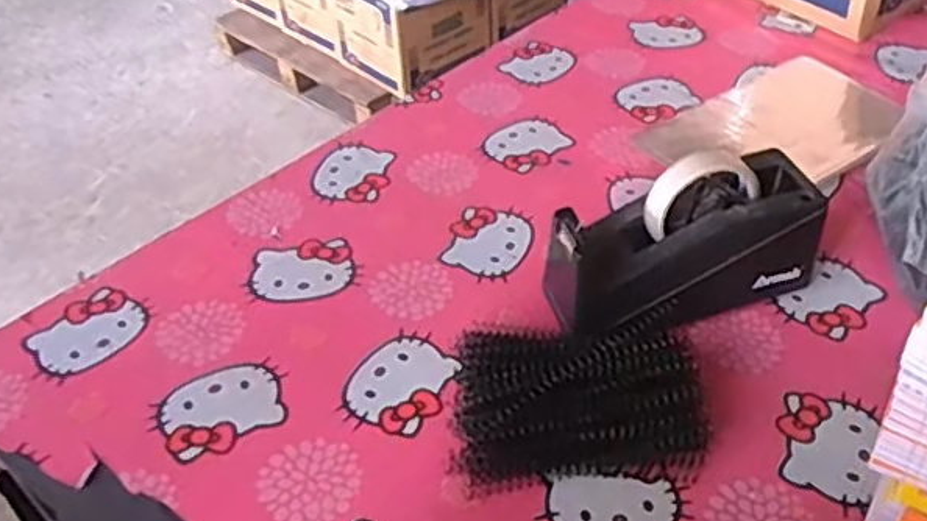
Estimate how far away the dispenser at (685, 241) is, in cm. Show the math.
Endpoints: (544, 292), (827, 198)
Actual span ~ 22.2 cm
Span in the image = sqrt((827 - 544)**2 + (292 - 198)**2) = 298 px
Focal length ~ 880 px
Distance = focal length * actual span / span in the image = 880 * 22.2 / 298 = 65.6 cm
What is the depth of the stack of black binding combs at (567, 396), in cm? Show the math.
Endpoints: (454, 411), (705, 400)
Actual span ~ 16.7 cm
Span in the image = sqrt((705 - 454)**2 + (411 - 400)**2) = 251 px
Distance = focal length * actual span / span in the image = 880 * 16.7 / 251 = 58.5 cm
